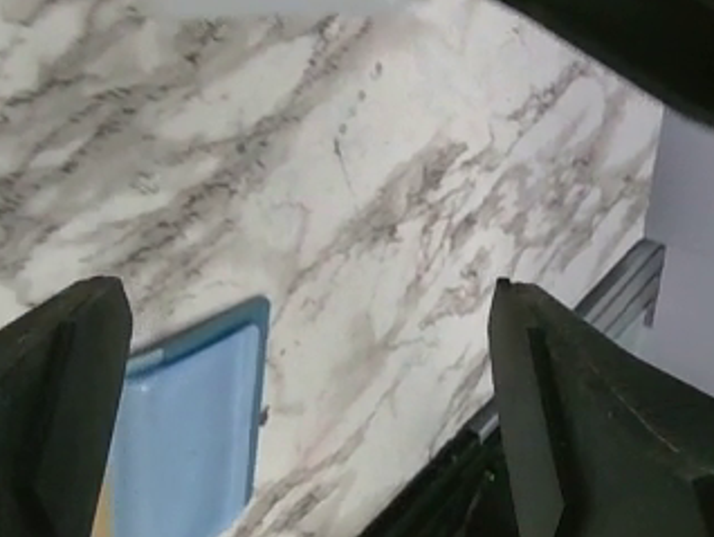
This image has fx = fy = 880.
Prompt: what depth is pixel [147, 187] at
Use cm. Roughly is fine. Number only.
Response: 29

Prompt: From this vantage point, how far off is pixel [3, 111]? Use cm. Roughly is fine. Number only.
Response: 23

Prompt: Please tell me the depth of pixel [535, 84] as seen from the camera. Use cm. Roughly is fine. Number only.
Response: 49

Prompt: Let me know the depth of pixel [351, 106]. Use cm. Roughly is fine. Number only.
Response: 36

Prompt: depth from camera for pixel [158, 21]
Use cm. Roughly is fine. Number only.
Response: 27

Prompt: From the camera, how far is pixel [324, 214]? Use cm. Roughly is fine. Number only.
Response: 37

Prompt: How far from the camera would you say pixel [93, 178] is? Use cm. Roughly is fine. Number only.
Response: 27

